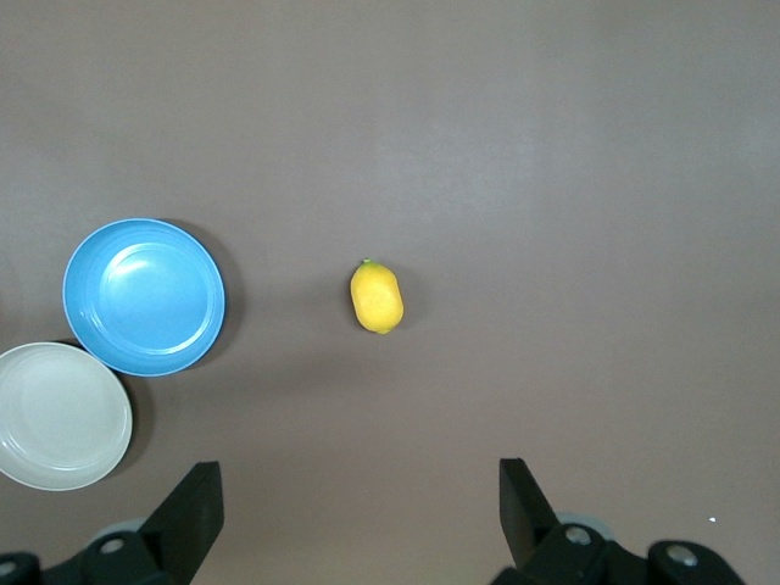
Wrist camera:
Input: how far forward must the claw go to be level with the lemon @ x=377, y=297
Use millimeters.
Output: 393 mm
Input: Please tell me how far I should go up or down in the gripper's own frame to center on the lemon @ x=377, y=297. Use millimeters.
Output: 10 mm up
